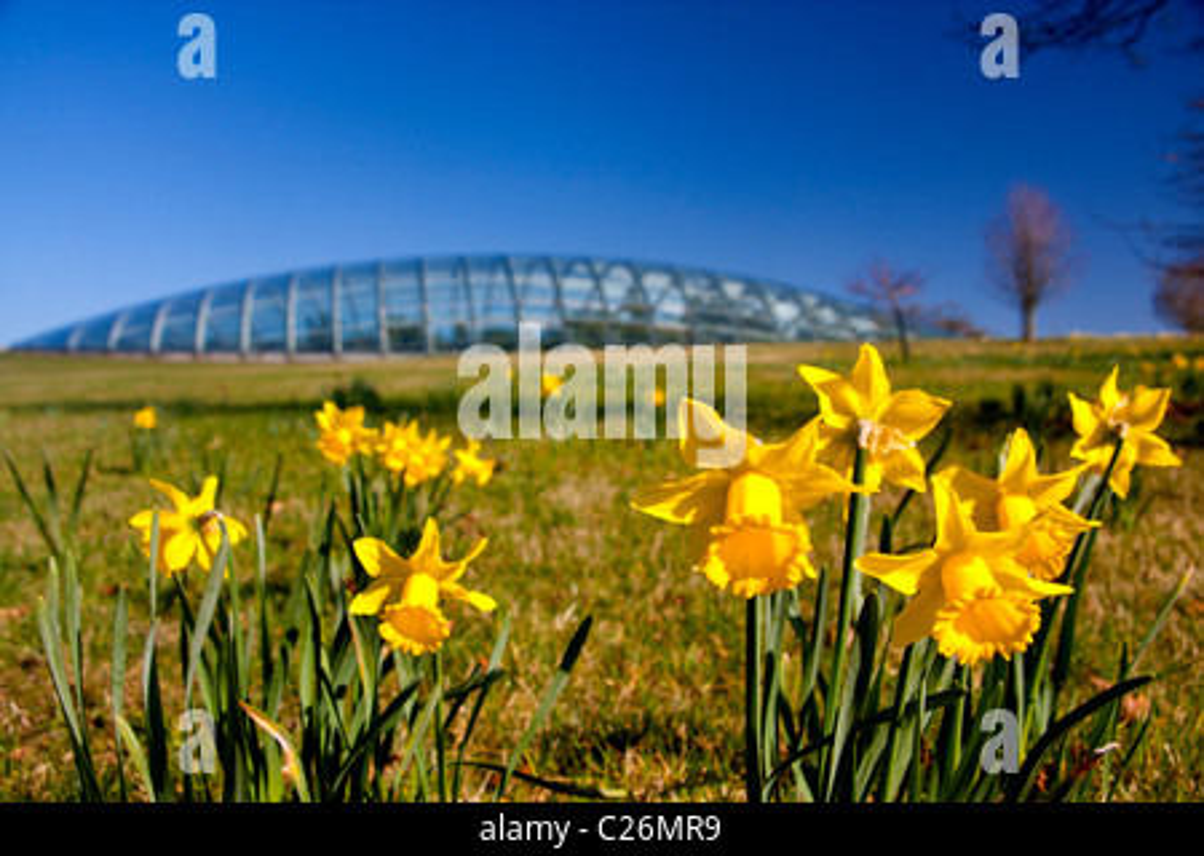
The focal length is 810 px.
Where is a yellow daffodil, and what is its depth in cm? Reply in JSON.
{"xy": [745, 501], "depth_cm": 33.4}
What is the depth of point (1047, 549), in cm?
35.1
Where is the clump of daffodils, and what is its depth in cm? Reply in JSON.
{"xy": [878, 448], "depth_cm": 35.0}
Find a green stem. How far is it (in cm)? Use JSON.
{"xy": [846, 597], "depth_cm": 37.8}
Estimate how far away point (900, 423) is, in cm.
36.5
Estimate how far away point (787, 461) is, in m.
0.331
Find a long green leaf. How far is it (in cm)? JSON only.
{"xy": [119, 670], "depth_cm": 43.7}
